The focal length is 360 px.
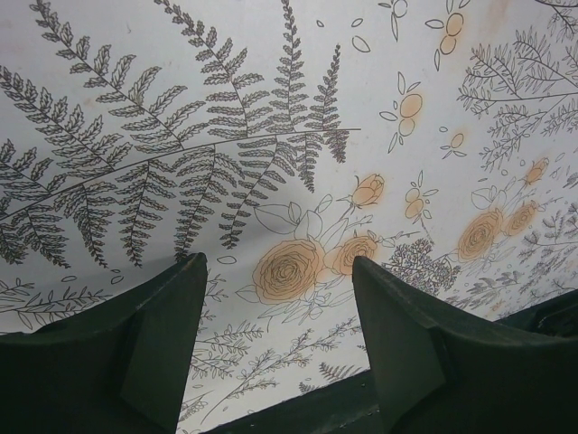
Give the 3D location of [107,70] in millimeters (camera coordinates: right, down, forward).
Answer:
(-53, -45, 107)

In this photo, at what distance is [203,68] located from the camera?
0.387 ft

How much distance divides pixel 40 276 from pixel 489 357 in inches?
5.59

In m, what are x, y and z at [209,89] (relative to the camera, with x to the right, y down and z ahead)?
(-0.025, -0.045, 0.122)

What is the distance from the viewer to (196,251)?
152 millimetres

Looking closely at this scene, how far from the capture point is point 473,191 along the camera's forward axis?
21.5 centimetres

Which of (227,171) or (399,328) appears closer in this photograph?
(399,328)

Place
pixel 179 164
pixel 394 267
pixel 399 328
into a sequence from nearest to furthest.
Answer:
pixel 399 328
pixel 179 164
pixel 394 267

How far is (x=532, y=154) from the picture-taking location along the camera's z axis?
22.2 centimetres

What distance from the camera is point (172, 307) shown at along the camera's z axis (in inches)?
4.16

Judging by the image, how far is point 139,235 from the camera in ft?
0.451

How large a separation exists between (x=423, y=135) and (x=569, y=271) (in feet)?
0.955

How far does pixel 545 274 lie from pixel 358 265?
0.935ft

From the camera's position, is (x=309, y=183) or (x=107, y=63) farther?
(x=309, y=183)

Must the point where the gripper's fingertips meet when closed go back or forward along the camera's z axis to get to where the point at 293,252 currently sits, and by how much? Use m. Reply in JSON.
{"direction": "forward", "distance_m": 0.027}

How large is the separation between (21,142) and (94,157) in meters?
0.020

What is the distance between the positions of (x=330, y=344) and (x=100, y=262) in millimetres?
154

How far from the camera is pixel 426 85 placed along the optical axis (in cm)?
16.1

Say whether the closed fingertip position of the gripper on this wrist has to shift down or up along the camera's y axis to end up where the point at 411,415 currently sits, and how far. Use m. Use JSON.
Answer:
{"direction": "down", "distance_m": 0.028}

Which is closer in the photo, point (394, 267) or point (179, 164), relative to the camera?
point (179, 164)

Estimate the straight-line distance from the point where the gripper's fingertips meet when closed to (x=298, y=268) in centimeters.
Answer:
3.6

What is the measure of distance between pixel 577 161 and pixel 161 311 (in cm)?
29.6

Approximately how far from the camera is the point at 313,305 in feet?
0.667

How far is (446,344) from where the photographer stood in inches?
2.57

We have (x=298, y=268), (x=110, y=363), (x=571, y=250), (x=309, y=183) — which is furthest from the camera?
(x=571, y=250)

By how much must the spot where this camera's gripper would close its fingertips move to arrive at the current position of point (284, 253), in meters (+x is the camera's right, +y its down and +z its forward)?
(0.003, -0.002, 0.025)

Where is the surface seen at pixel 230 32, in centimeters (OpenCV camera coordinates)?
(-1.7, -6.2, 11.6)
